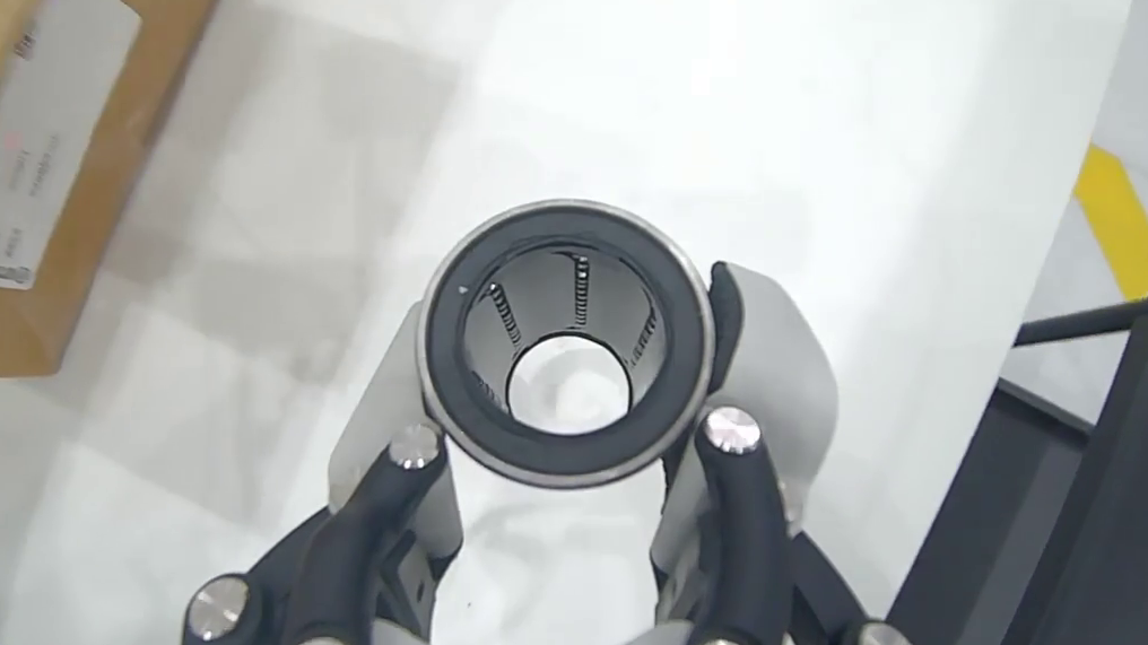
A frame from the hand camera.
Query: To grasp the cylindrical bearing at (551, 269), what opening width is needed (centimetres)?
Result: 5.0 centimetres
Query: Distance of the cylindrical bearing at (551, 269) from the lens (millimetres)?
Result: 106 millimetres
